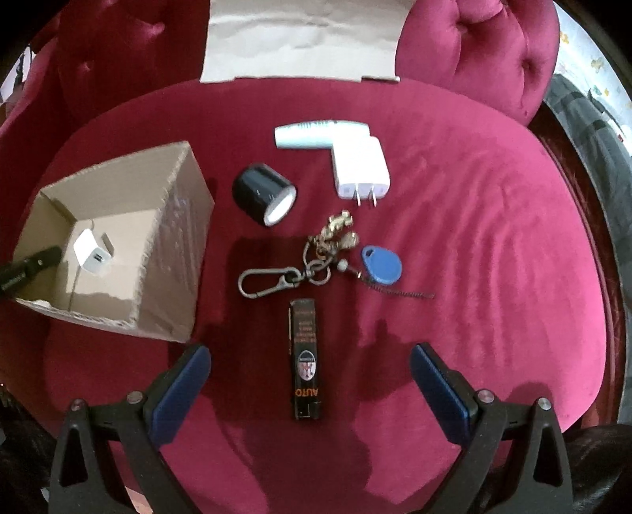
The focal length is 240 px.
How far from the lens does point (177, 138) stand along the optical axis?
0.710 ft

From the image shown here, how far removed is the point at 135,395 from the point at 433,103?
433 millimetres

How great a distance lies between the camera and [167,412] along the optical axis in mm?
63

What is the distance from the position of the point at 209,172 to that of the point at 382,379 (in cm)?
22.6

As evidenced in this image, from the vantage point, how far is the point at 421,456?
0.431 ft

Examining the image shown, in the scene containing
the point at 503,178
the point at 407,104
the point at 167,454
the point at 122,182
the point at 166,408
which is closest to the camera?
the point at 166,408

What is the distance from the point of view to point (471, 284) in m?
0.18

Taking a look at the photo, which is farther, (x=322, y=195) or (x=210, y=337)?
(x=322, y=195)

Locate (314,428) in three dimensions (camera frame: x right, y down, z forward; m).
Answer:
(0.001, 0.103, 0.139)

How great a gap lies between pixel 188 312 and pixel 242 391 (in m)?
0.06

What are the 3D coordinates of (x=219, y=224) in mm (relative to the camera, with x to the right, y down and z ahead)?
(-74, -39, 182)

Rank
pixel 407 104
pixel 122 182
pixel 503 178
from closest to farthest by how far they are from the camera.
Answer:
1. pixel 122 182
2. pixel 503 178
3. pixel 407 104

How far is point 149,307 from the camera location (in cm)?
9.6

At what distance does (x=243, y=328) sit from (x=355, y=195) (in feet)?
0.44

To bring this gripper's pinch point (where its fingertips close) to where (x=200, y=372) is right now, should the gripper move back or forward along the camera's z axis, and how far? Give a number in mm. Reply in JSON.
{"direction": "back", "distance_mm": 32}

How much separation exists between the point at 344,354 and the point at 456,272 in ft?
0.38

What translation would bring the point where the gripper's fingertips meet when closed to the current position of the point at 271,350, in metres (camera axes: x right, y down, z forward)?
(-0.028, 0.015, 0.026)

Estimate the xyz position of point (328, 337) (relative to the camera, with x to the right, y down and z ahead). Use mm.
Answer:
(11, 42, 160)

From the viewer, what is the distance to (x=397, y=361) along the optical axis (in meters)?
0.16

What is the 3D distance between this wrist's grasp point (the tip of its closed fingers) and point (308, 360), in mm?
23

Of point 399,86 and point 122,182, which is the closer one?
point 122,182

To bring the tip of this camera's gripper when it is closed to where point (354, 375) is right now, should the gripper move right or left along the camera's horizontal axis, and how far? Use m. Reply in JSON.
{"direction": "right", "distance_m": 0.028}

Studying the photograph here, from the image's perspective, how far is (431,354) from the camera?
9.5 centimetres

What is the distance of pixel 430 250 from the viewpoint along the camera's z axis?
0.603 feet

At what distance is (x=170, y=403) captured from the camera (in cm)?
6.6

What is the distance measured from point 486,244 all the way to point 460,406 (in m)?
0.19

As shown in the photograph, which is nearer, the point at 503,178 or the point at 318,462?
the point at 318,462
